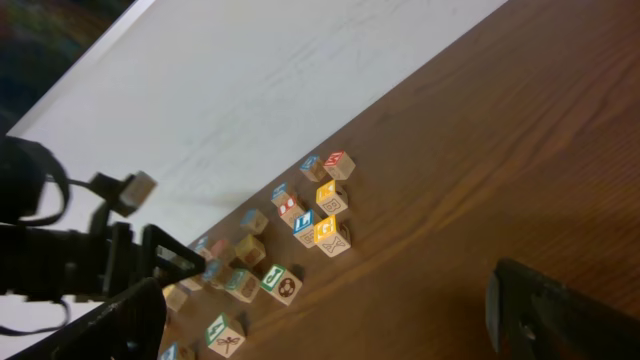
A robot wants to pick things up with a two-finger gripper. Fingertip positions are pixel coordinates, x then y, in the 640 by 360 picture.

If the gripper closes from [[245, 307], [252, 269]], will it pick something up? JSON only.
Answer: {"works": true}

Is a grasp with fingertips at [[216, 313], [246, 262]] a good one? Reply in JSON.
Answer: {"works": false, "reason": "misses"}

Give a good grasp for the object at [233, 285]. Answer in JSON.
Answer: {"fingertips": [[232, 317], [261, 262]]}

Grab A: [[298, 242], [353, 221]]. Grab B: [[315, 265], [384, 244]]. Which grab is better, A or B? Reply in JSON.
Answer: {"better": "A", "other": "slips"}

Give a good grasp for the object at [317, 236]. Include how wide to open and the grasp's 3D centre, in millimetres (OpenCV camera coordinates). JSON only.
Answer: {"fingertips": [[296, 249], [354, 225]], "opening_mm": 87, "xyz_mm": [8, 71, 390]}

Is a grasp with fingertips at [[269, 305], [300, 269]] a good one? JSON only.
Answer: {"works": true}

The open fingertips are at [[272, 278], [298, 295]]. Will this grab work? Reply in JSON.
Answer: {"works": true}

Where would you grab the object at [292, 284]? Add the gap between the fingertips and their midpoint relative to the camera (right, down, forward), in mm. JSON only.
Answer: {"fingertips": [[271, 307], [298, 268]], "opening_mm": 53, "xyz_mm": [-37, 124, 371]}

